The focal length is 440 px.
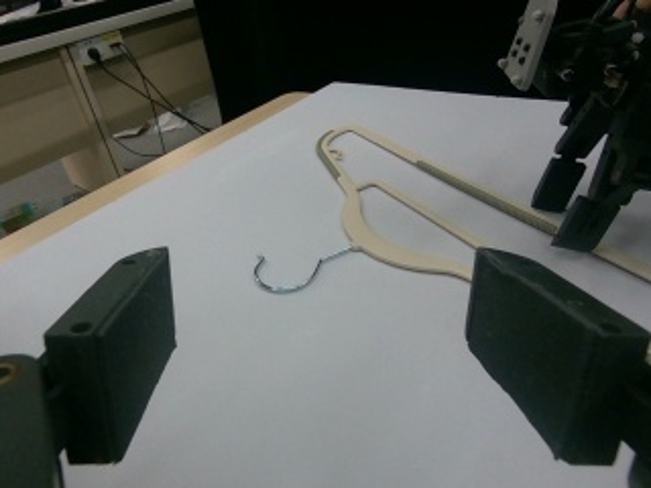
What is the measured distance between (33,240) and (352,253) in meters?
0.349

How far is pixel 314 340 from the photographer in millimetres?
270

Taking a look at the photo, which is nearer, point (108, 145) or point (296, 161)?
point (296, 161)

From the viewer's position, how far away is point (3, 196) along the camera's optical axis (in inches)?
79.30

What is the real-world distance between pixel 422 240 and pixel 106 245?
0.896 ft

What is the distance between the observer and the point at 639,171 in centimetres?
25.6

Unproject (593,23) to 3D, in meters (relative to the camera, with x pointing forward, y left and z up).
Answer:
(0.248, -0.142, 0.118)

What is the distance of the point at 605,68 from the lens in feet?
0.848

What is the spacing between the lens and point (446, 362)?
0.249 m

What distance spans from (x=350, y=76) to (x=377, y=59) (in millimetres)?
111

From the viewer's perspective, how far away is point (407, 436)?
0.217 metres

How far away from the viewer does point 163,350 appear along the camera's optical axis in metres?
0.092

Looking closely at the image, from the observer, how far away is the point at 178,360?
10.49 inches

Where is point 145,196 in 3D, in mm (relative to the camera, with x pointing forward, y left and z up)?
(454, 192, 51)

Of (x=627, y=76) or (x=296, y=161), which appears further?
(x=296, y=161)

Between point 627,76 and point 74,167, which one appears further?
point 74,167

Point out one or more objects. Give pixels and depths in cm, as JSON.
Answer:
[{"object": "hook", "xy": [296, 287], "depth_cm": 31.2}]

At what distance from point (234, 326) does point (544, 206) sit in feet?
0.819
